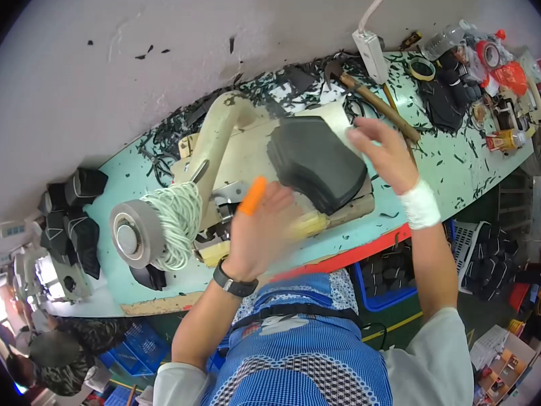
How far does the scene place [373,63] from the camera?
1.178 feet

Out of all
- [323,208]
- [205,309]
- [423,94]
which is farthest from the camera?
[423,94]

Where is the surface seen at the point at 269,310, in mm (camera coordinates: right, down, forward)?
(-4, 207, 362)

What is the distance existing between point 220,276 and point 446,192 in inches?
25.21

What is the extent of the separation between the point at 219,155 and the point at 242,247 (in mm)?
117

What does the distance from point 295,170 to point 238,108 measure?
0.398 feet

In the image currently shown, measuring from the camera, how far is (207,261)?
1.236 feet

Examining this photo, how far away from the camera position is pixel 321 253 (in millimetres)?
496

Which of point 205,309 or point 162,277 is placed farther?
point 162,277

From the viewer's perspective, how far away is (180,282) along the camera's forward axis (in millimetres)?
547

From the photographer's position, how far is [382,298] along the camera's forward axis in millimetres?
985

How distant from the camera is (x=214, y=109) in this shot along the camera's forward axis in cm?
24.4

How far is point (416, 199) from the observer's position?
21.7cm

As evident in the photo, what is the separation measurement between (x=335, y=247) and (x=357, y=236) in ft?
0.21

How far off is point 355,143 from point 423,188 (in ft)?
0.36

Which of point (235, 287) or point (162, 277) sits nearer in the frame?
point (235, 287)

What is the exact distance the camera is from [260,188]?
0.25 m

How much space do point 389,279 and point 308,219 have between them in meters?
0.98

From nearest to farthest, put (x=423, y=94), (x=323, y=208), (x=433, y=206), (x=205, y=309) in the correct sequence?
(x=433, y=206), (x=205, y=309), (x=323, y=208), (x=423, y=94)

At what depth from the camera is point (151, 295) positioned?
0.56 meters

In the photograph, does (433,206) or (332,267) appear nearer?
(433,206)

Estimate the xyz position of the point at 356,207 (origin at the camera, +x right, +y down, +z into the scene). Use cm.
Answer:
(14.9, 0.8, 34.1)

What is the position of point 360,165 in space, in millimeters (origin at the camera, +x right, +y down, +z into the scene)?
(131, -56, 283)
